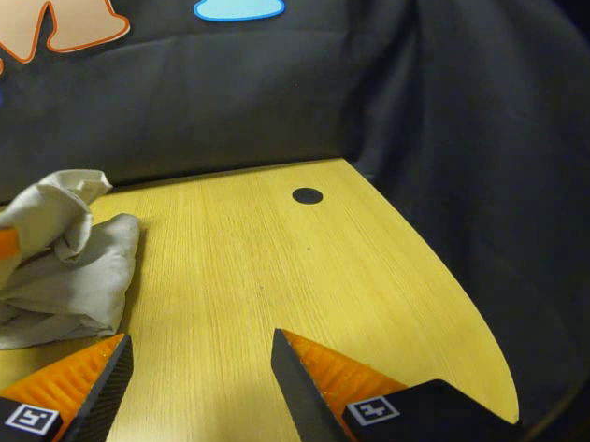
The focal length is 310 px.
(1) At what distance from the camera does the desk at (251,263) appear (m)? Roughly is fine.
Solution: About 0.40 m from the camera.
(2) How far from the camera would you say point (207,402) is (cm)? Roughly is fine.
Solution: It's 23 cm away.
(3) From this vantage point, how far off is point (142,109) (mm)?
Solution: It's roughly 465 mm from the lens.
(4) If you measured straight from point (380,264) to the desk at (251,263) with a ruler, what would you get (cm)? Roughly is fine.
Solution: I'd say 18 cm.
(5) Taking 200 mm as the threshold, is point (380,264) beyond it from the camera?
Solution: Yep.
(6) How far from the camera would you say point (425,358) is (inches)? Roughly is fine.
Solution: 11 in from the camera.
